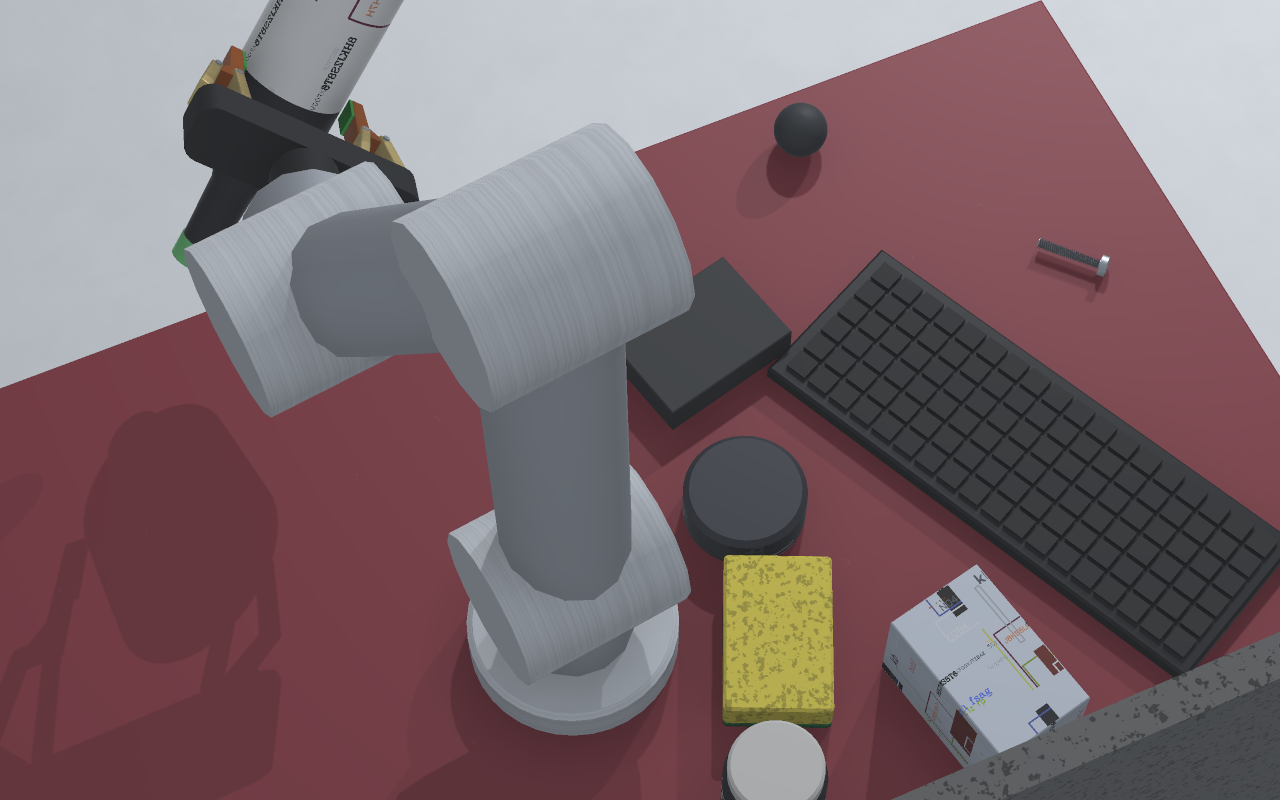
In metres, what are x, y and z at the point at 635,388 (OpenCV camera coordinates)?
(-0.003, -0.008, 1.810)

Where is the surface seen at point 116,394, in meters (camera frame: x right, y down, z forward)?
(-0.371, -0.004, 1.810)

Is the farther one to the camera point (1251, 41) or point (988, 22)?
point (1251, 41)

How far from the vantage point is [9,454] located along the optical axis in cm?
178.9

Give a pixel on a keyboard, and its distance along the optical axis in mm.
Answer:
[1032, 464], 1761 mm

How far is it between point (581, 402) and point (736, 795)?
0.335m

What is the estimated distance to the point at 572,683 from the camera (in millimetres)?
1668

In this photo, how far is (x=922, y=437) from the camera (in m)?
1.774

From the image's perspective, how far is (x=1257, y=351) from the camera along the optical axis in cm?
182.0

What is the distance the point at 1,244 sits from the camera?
282.9 cm

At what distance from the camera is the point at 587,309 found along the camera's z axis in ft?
4.113

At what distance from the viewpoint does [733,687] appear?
1.670 m

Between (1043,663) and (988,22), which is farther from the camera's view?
(988,22)

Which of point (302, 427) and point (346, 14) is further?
point (302, 427)

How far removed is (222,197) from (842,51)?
135.0 cm

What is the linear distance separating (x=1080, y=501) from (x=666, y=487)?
0.284 meters

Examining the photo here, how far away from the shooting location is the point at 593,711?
166.0cm

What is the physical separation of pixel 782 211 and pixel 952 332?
0.533ft
